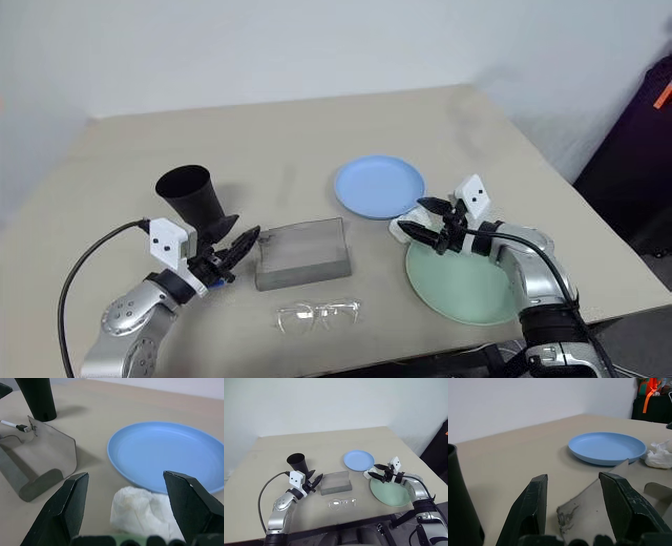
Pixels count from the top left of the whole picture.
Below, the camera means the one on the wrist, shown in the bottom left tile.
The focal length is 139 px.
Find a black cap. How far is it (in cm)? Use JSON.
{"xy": [21, 428], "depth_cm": 31.9}
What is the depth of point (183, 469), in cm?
20.8
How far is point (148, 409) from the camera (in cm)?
40.8
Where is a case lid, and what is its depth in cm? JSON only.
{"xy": [52, 448], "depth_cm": 26.2}
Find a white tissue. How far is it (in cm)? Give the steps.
Position in the image: (139, 512)
Edge pixels: (145, 536), (154, 493)
Size in the image = √((154 − 145)² + (536 − 493)²) = 44 px
Real size ≈ 4.4 cm
Distance from the camera = focal length × real size ÷ size in the image = 139 × 4.4 ÷ 44 = 13.9 cm
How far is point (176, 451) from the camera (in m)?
0.240
